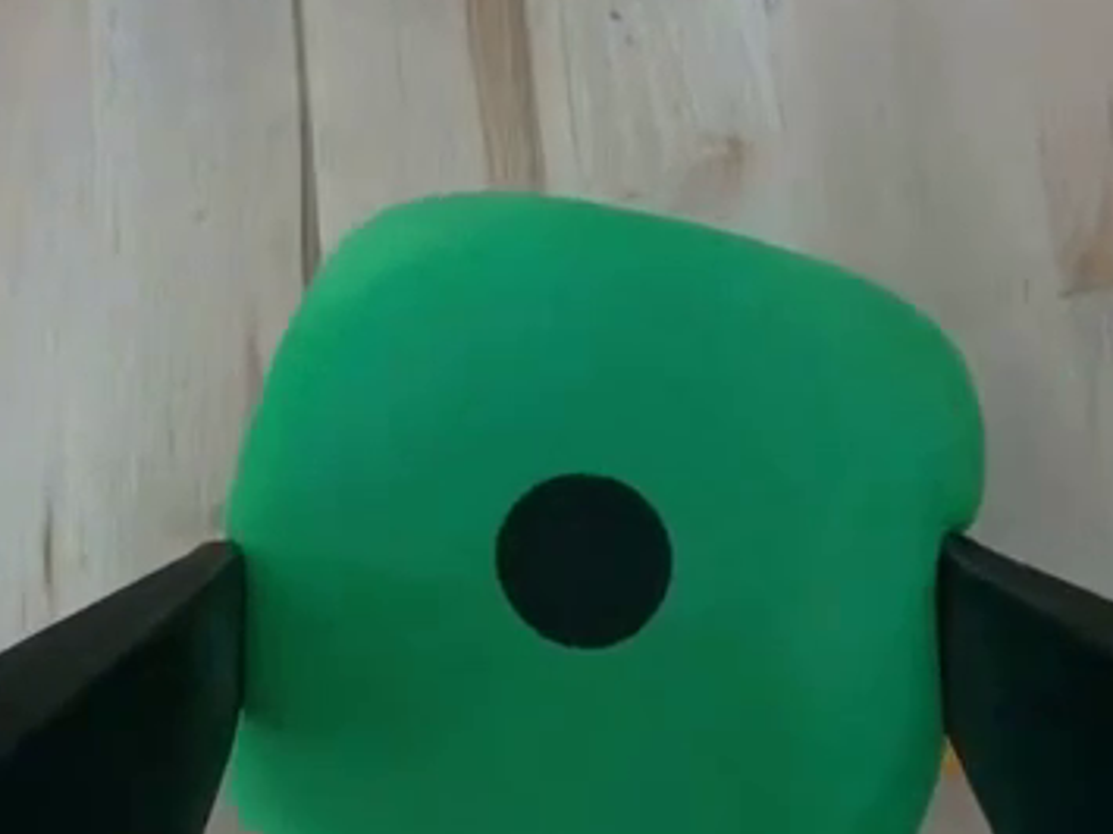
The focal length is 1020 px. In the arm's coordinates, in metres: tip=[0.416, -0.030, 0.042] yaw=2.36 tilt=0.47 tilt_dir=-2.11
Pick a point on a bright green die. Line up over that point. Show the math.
Bright green die: at (581, 647)
Going straight down, the gripper lands at: (591, 577)
Offset right in the image ~ -0.001 m
Offset up in the image ~ -0.006 m
Image right, in the arm's axes = (cos(yaw), sin(yaw)) = (cos(2.36), sin(2.36)) = (-0.710, 0.704)
Image up, in the arm's axes = (-sin(yaw), cos(yaw)) = (-0.704, -0.710)
Move = offset right * image right + offset up * image up = -0.001 * (-0.710, 0.704) + (-0.006) * (-0.704, -0.710) = (0.005, 0.004) m
Goal = tip + move = (0.416, -0.030) + (0.005, 0.004) = (0.421, -0.026) m
Distance to move = sqrt(0.005**2 + 0.004**2) = 0.006 m
Lined up before moving (within 0.02 m)? 0.006 < 0.02, so yes
